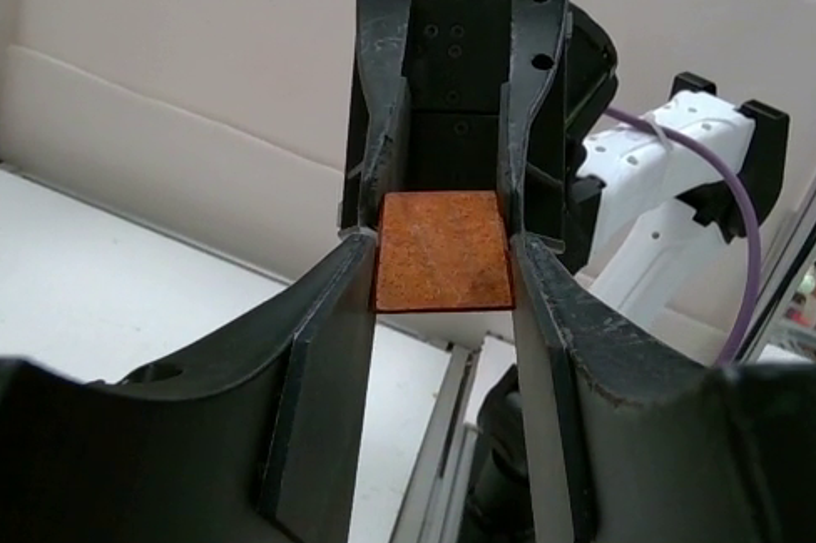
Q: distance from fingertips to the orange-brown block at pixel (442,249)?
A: 5 millimetres
